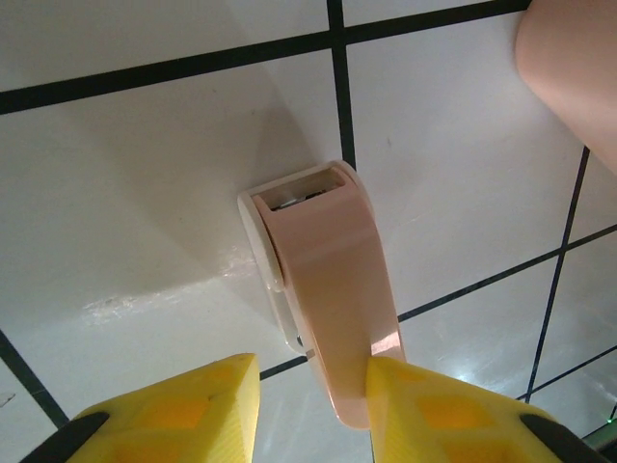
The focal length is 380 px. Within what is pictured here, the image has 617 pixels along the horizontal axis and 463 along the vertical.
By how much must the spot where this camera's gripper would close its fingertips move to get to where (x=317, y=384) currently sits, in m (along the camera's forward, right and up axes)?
(0.052, 0.003, -0.024)

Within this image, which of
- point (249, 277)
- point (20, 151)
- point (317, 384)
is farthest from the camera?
point (317, 384)

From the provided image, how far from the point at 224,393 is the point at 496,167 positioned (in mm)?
114

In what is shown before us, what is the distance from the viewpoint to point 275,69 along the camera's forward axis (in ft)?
0.296

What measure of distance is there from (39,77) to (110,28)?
0.017m

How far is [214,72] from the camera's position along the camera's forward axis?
86mm

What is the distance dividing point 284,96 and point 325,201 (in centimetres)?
3.0

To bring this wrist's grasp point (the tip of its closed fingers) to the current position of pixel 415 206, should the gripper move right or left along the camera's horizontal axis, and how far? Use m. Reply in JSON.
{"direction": "right", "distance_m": 0.035}

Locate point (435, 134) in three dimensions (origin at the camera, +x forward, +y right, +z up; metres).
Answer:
(0.116, 0.039, 0.030)

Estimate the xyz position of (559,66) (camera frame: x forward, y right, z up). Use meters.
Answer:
(0.099, 0.066, 0.044)

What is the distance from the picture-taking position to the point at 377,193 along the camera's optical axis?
117mm

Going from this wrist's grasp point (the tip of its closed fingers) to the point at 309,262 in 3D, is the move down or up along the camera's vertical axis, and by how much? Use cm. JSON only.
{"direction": "up", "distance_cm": 2.8}

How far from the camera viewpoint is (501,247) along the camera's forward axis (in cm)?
15.1

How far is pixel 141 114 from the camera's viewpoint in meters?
0.084

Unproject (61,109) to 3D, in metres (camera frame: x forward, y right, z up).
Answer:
(0.078, -0.051, 0.026)

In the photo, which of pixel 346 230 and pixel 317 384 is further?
pixel 317 384

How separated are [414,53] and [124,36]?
71mm

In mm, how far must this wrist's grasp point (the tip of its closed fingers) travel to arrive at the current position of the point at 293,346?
38

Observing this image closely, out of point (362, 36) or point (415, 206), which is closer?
point (362, 36)

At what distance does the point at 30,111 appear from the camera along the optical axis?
7.7 cm

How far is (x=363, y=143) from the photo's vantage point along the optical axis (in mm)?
108

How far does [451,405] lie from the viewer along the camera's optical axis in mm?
71

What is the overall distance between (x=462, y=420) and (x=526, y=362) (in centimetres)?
16.0

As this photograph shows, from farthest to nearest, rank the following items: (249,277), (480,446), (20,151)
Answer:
(249,277) > (20,151) > (480,446)

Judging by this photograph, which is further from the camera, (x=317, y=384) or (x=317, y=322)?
(x=317, y=384)

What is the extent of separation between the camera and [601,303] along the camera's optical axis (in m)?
0.203

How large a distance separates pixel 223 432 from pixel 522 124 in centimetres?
12.8
